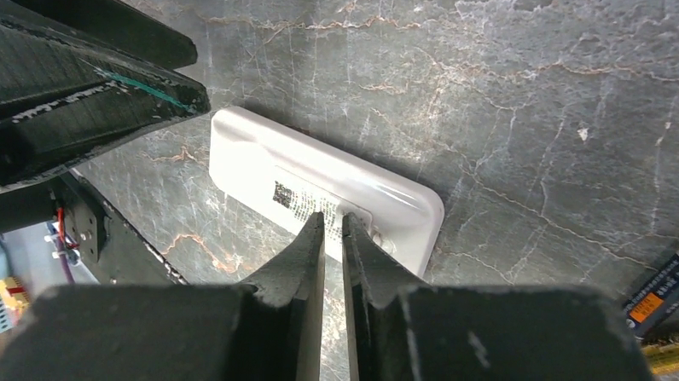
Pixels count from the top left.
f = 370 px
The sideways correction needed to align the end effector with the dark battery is 10 cm to the right.
